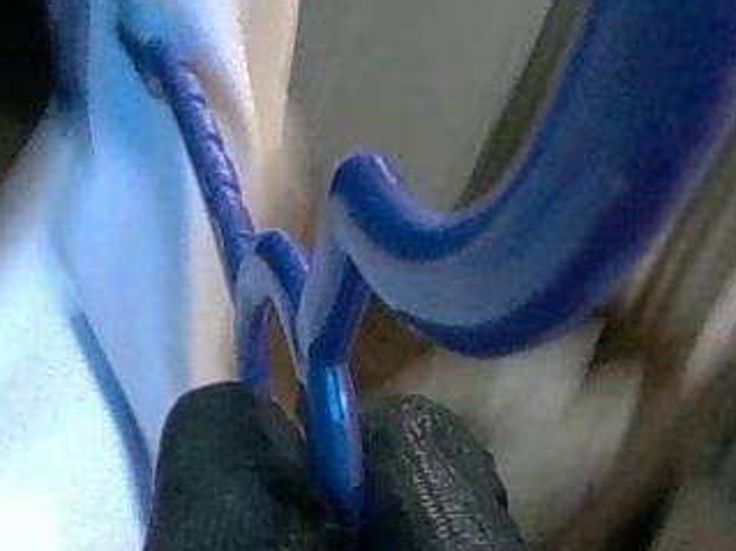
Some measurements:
Measured from the camera, pixel <402, 409> is 3.2 inches away.
The distance between the lens and pixel <603, 109> is 2.1 inches.
The distance separating pixel <331, 386> and pixel <624, 79> is roughly 1.4 inches.
Relative to the camera, pixel <331, 386> sits at a depth of 3.1 inches.
The actual distance between pixel <672, 146> and pixel <171, 487> is close to 1.7 inches.
